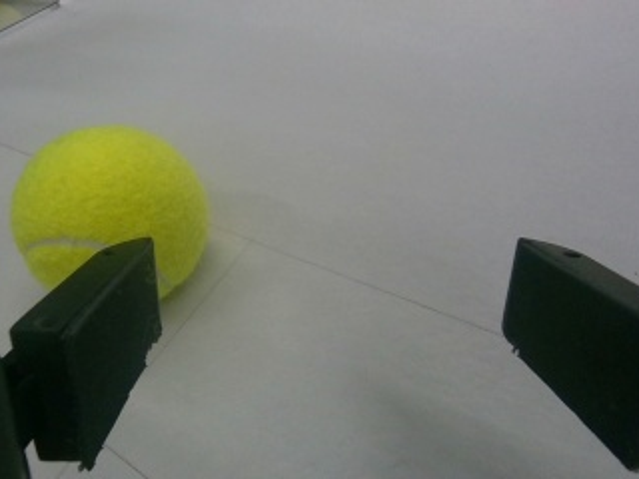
<question>Work out how far the surface at <264, 268> is from the camera's viewpoint.</question>
<answer>Around 17.5cm</answer>
<question>What distance is the surface at <546, 76> from the camera at?</question>
<answer>Around 24.7cm</answer>
<question>Does the surface at <130, 376> lie beyond 6cm of the camera?</question>
<answer>Yes</answer>
<question>How far away does the surface at <484, 364> sit from the point where this was shot?</question>
<answer>Around 14.2cm</answer>
<question>The surface at <70, 336> is how far from the camera?</question>
<answer>Around 6.1cm</answer>
<question>Tell me if the surface at <214, 340> is nearer to the camera than 7cm.</question>
<answer>No</answer>
<question>Depth to the surface at <404, 164>, please.</question>
<answer>Around 20.9cm</answer>
<question>Any idea how far the surface at <404, 164> is from the surface at <546, 76>?</question>
<answer>Around 10.8cm</answer>
